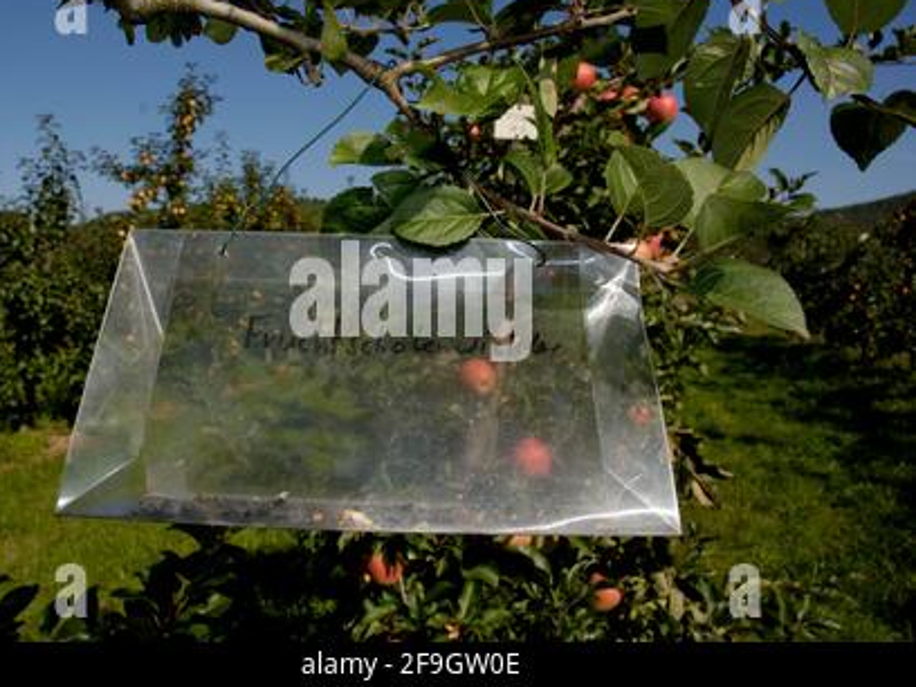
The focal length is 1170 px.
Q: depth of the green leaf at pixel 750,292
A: 25.6 in
